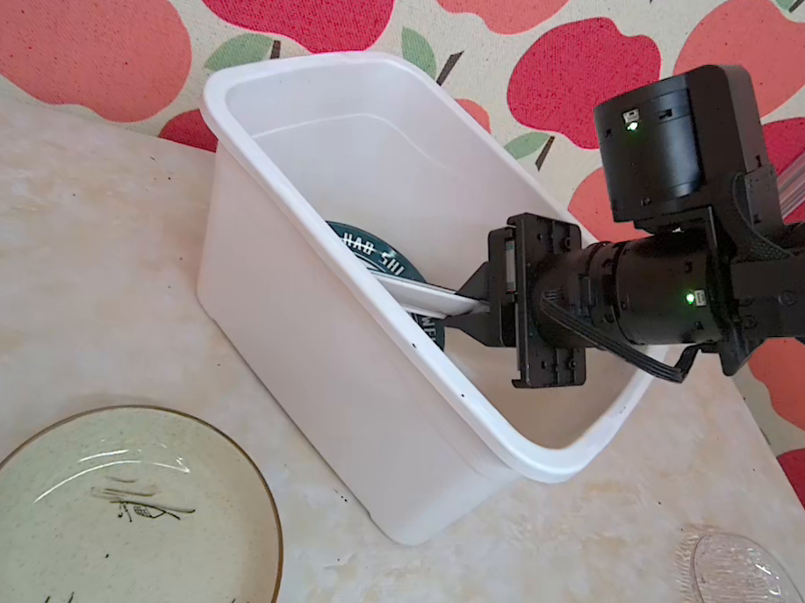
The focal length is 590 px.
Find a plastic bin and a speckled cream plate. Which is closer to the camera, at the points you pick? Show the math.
Plastic bin: at (345, 137), depth ≈ 53.4 cm
Speckled cream plate: at (117, 547), depth ≈ 36.3 cm
Comparison: 36.3 < 53.4
Closer: speckled cream plate
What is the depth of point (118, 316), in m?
0.462
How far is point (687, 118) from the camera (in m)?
0.275
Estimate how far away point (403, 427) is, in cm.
37.7
